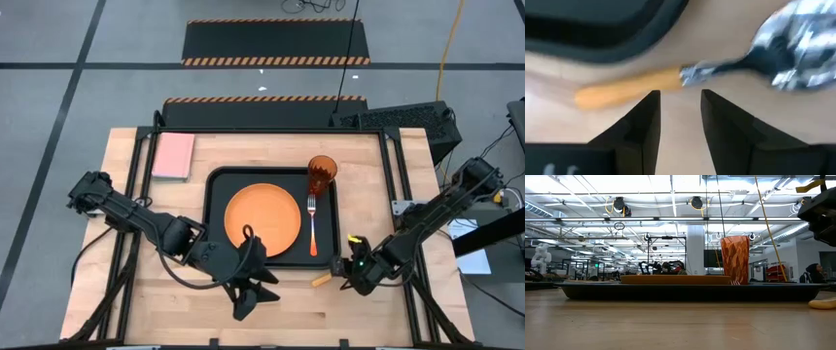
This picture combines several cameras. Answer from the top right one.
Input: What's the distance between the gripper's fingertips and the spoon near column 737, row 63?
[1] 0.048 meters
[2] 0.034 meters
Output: [2]
